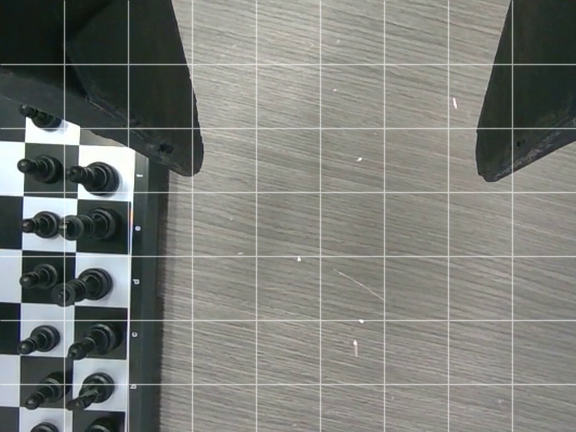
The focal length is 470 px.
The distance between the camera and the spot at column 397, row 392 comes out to 29 cm.
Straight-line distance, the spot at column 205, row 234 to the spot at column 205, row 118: 7 cm.
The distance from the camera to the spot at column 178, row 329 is 30 cm.
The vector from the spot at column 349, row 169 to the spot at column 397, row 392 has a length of 15 cm.
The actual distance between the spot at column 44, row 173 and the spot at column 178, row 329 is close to 12 cm.
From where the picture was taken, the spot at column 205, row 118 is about 30 cm away.
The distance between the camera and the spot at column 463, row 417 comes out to 29 cm.
